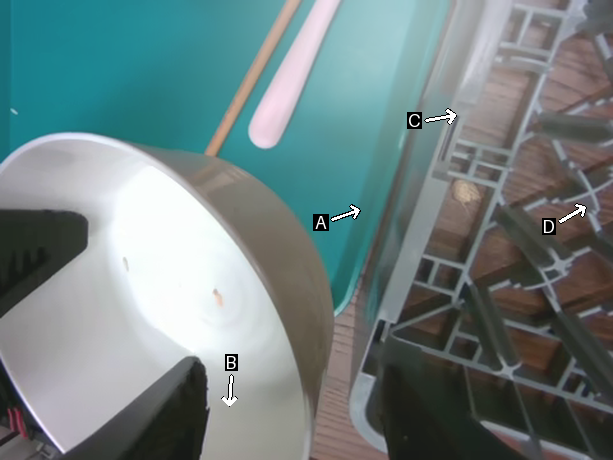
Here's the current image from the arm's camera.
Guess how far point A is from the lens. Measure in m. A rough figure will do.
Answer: 0.27
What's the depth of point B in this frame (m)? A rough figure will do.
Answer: 0.15
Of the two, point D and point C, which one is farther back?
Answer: point D
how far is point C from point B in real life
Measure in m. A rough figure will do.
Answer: 0.14
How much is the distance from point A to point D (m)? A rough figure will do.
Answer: 0.12
